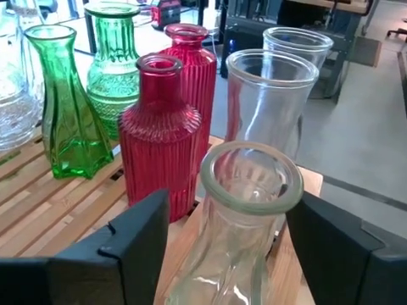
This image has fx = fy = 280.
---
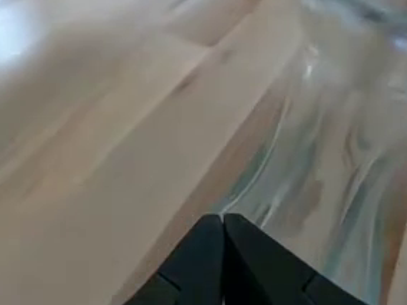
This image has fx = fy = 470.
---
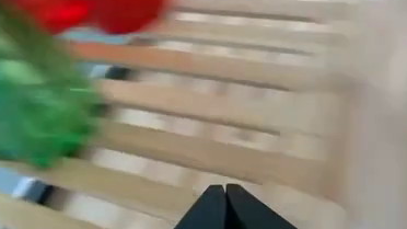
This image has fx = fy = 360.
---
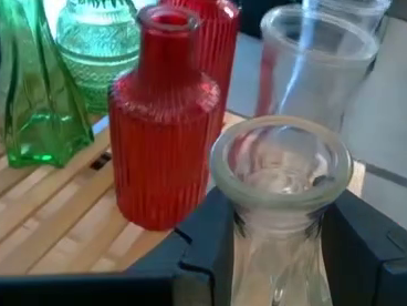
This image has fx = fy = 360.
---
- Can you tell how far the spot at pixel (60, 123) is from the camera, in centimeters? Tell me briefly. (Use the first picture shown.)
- Looks like 23.6 cm.
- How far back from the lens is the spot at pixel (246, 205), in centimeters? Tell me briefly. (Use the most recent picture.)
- Somewhere near 8.3 cm.
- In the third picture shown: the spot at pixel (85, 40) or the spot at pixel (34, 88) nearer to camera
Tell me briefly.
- the spot at pixel (34, 88)
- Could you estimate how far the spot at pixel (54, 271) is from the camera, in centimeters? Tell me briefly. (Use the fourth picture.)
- Maybe 20.8 cm.
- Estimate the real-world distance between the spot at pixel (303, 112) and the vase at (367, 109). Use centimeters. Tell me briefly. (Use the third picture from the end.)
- Straight line: 3.9 cm.
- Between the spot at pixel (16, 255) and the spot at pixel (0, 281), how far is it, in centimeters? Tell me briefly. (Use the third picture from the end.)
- About 1.1 cm apart.
